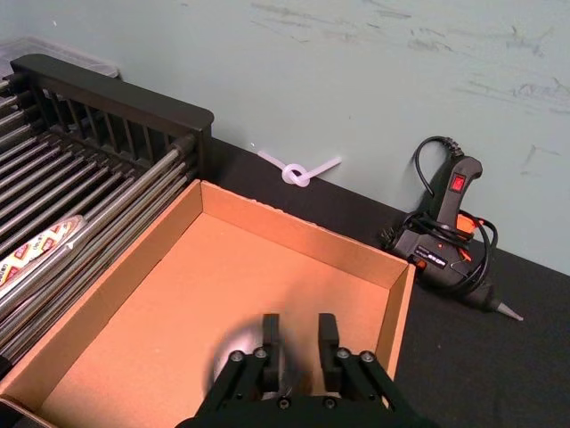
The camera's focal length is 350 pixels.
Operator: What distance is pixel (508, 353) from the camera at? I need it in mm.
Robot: 276 millimeters from the camera.
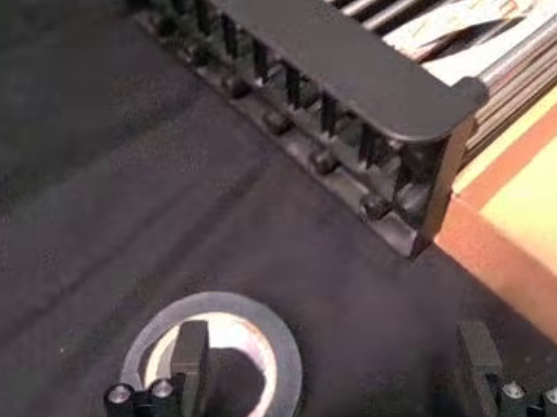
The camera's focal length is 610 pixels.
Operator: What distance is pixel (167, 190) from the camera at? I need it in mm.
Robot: 278 millimeters from the camera.
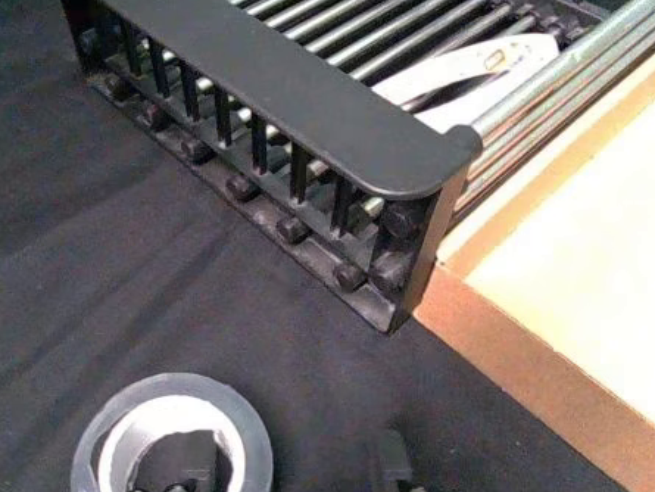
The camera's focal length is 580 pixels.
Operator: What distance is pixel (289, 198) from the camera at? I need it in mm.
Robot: 234 millimeters from the camera.
